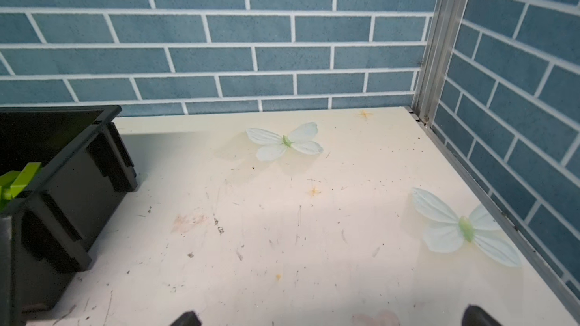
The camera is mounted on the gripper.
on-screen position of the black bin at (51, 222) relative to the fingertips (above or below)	above
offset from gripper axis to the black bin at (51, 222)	19.1 cm left and 2.6 cm down
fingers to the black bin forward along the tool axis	9.1 cm
